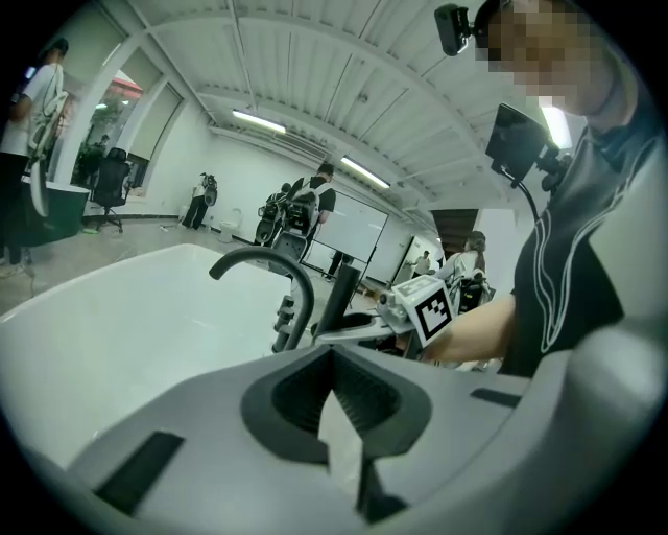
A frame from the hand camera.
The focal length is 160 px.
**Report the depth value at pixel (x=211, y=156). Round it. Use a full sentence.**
From the lens, pixel (x=211, y=156) is about 2.9 metres away.

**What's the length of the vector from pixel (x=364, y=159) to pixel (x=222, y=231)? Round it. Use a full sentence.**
The distance of pixel (x=364, y=159) from pixel (x=222, y=231) is about 3.3 metres.

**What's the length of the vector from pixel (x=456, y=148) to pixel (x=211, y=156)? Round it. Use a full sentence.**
Pixel (x=211, y=156) lies at a distance from pixel (x=456, y=148) of about 5.0 metres.

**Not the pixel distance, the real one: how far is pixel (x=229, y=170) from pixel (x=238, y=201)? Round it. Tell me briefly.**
Straight-line distance, pixel (x=229, y=170) to pixel (x=238, y=201): 0.8 metres.

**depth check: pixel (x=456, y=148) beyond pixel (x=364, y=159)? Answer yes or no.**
No

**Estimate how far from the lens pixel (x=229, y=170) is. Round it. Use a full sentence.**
As far as I can tell, pixel (x=229, y=170) is 3.1 metres from the camera.

